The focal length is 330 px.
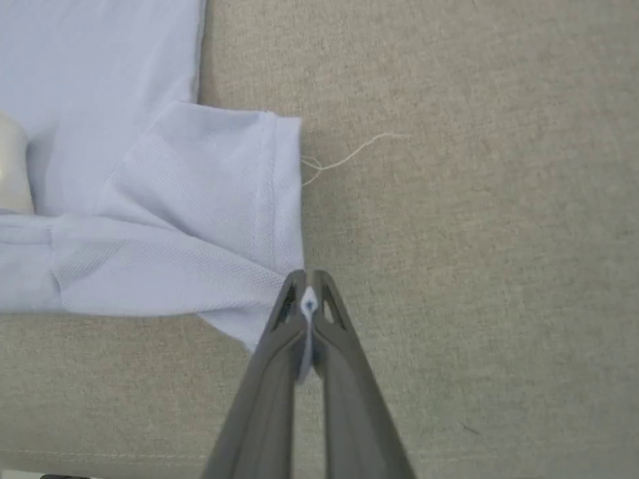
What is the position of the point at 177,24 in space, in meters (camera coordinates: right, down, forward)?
(-0.090, -0.136, 0.202)

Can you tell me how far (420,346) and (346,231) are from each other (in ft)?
0.20

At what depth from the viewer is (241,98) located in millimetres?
189

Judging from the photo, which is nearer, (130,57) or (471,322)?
(471,322)

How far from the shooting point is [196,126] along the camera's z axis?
16.8 centimetres

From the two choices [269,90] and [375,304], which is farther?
[269,90]

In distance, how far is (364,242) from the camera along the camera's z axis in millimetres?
158

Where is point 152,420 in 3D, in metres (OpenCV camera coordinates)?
(-0.089, 0.096, 0.170)

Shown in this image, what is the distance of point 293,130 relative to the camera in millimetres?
158

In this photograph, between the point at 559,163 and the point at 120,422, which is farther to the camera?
the point at 120,422

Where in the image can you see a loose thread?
(351, 154)

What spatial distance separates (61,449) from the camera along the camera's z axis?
177mm

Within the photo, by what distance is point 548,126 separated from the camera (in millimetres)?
150

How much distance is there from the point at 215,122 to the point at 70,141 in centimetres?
10.8

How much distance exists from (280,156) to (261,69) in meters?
0.07

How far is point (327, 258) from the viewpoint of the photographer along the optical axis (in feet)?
0.53

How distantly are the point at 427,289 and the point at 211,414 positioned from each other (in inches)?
4.88

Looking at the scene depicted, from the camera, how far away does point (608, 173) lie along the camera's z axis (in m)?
0.14
